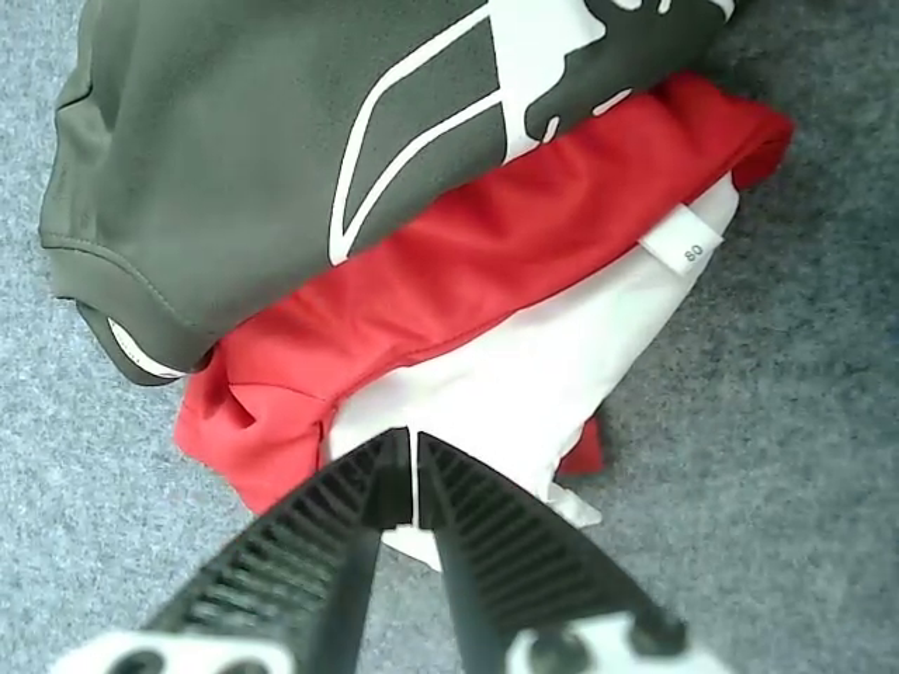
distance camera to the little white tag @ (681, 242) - 0.17 meters
